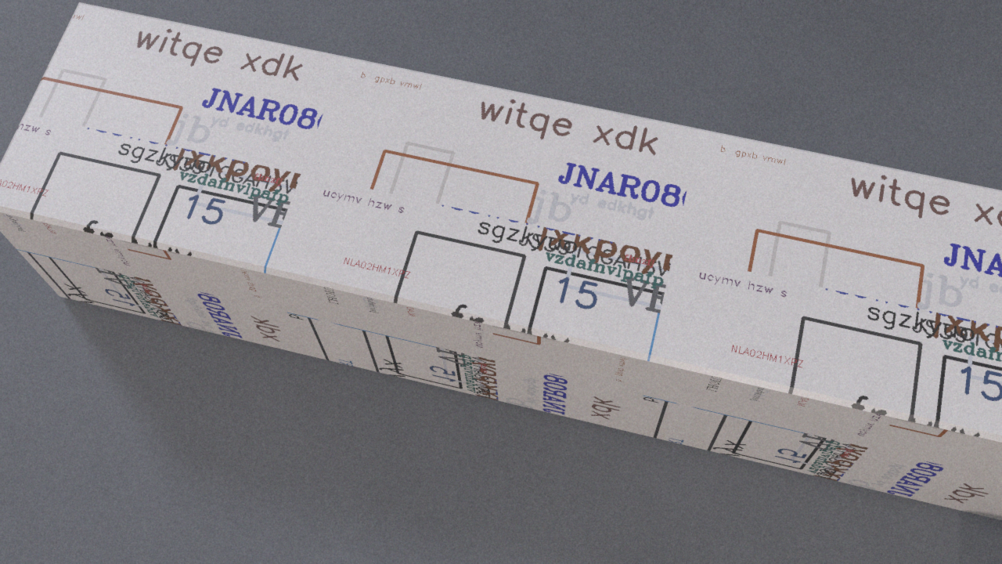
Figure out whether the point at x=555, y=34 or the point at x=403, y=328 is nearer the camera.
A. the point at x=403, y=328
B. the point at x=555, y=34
A. the point at x=403, y=328

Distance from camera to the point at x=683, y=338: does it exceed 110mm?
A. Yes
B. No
A. Yes

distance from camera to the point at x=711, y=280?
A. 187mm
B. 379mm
A. 187mm

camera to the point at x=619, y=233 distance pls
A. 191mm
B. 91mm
A. 191mm

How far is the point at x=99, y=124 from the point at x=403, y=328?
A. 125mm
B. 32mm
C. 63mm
C. 63mm

